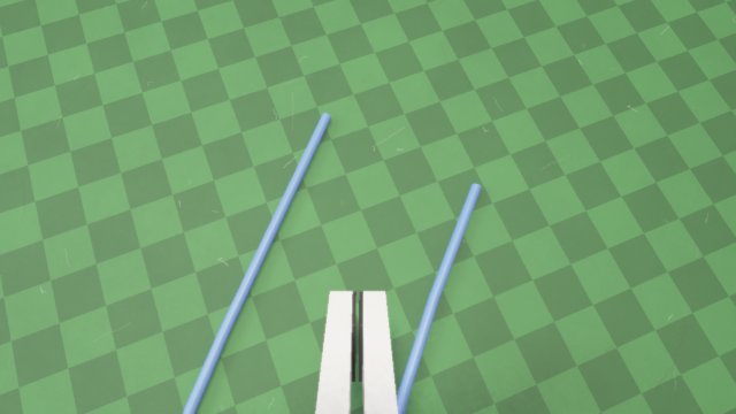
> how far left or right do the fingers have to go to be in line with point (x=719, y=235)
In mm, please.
144 millimetres right, more or less.
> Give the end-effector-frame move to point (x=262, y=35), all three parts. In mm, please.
Move the gripper 43 millimetres left, 79 millimetres up and 112 millimetres forward.
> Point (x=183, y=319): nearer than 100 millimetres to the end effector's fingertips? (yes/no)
yes
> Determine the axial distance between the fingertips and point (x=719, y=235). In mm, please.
Roughly 56 millimetres ahead of the tips.
